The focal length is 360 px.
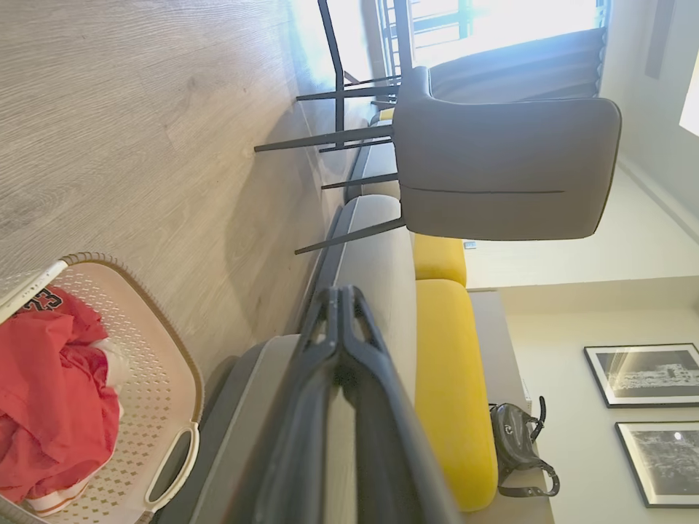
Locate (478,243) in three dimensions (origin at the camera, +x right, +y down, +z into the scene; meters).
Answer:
(1.184, -0.173, 3.274)

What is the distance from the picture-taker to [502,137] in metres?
0.89

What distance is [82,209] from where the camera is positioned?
0.53 meters

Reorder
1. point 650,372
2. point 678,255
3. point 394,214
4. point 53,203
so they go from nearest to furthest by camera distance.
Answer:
point 53,203
point 394,214
point 650,372
point 678,255

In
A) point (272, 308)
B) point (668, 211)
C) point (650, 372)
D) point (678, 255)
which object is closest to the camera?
point (272, 308)

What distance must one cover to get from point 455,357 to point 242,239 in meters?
1.40

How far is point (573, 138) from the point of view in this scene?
824 mm

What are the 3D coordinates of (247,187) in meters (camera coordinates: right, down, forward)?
(-0.291, -0.212, 1.006)

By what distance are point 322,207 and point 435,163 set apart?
2.432 ft

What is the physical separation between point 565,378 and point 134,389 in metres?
2.87

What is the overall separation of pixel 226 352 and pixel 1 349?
1.704 feet

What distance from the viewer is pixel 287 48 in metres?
1.37

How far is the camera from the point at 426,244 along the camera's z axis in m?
2.51

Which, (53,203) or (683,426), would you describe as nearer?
(53,203)

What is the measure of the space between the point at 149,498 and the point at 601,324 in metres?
3.30

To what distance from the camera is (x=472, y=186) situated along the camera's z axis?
98.7 cm

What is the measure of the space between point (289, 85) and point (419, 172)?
0.69 meters

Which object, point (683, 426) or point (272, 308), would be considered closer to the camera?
point (272, 308)

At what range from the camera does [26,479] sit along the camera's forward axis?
36.4cm

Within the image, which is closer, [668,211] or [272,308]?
[272,308]

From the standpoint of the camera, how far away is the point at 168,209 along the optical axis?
70.1 cm

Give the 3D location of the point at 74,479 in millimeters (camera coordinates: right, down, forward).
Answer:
(-331, 263, 421)

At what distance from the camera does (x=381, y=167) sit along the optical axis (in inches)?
85.93
